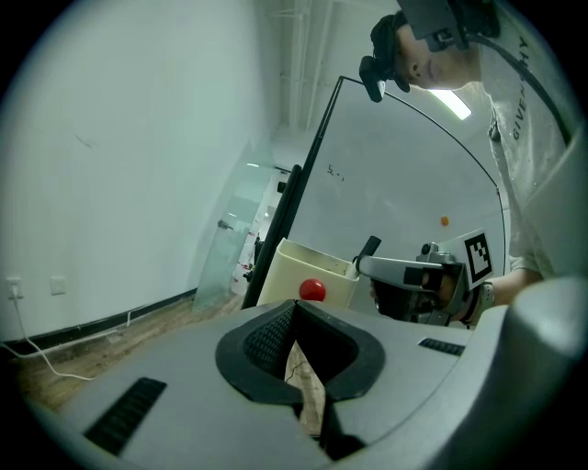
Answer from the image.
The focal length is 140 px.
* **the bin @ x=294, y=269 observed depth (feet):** 0.6
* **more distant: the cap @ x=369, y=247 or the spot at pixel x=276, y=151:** spot at pixel x=276, y=151
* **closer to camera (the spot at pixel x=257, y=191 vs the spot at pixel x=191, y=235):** spot at pixel x=191, y=235
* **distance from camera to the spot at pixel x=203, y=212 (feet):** 4.7
